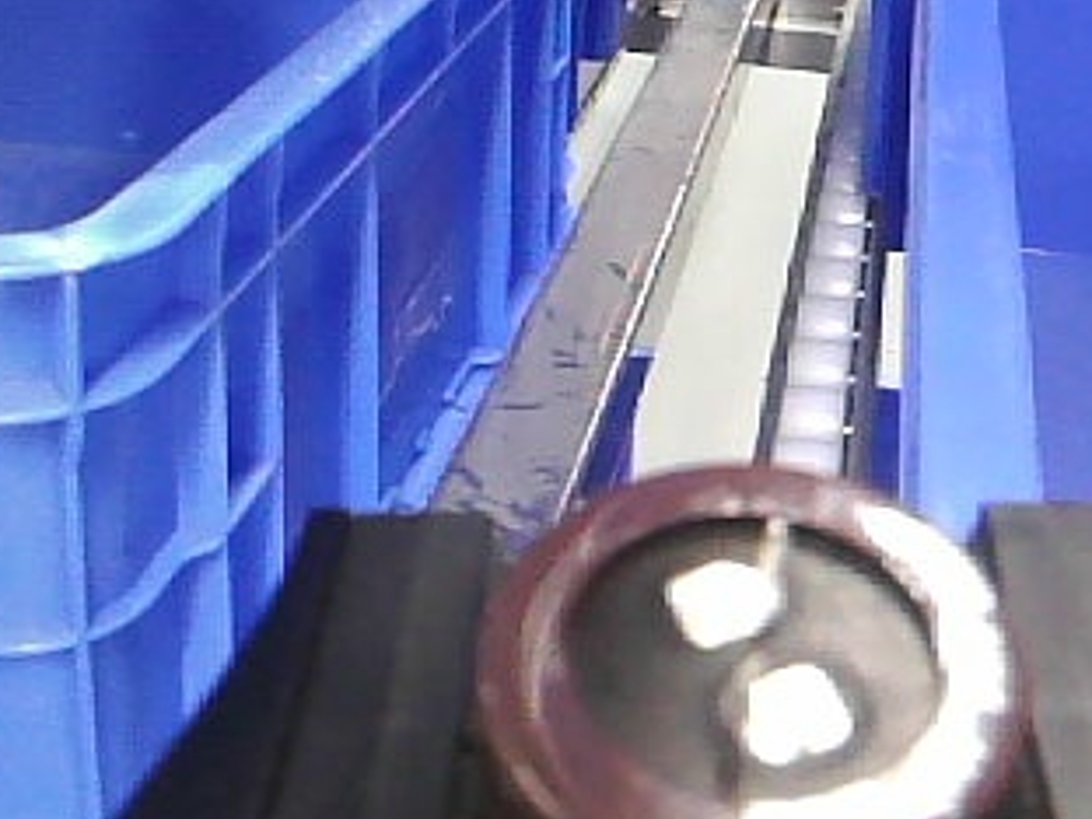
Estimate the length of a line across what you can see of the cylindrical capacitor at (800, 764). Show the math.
Physical size ≈ 2.4 cm
Endpoints: (491, 764), (1013, 764)
Apparent size = 1013 - 491 = 522 px
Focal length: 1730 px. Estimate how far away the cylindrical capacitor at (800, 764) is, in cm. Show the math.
Depth = focal length * physical size / apparent size = 1730 * 2.4 / 522 = 8.0 cm
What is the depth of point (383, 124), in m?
0.422
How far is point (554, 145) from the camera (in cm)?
66.2
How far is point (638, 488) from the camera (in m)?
0.093
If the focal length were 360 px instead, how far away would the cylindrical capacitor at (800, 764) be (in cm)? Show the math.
Depth = focal length * physical size / apparent size = 360 * 2.4 / 522 = 1.7 cm
